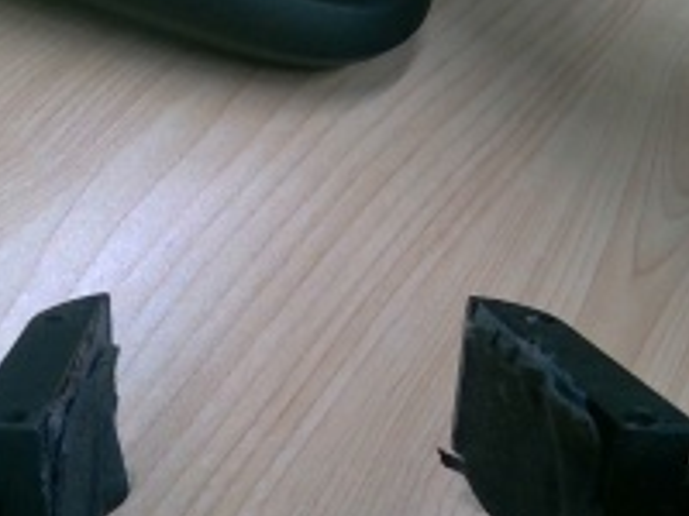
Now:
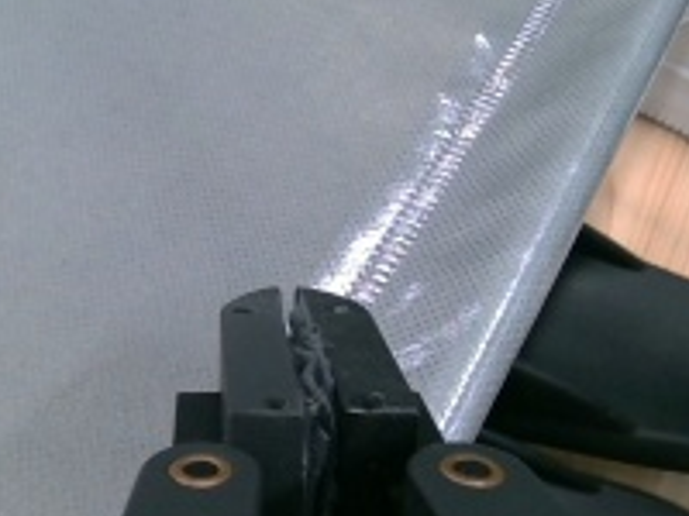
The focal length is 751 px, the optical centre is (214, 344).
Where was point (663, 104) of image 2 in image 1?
out of view
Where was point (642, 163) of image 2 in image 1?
out of view
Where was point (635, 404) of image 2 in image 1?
out of view
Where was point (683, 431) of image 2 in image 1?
out of view
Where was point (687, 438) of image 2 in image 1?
out of view
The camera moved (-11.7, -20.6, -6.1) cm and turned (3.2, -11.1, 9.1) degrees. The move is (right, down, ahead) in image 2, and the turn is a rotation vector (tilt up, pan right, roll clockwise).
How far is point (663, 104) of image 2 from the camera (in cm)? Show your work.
In image 1: out of view, so can't triangulate
Depth by eye ~ 40.1 cm
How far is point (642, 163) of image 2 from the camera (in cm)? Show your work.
In image 1: out of view, so can't triangulate
Depth by eye ~ 39.9 cm
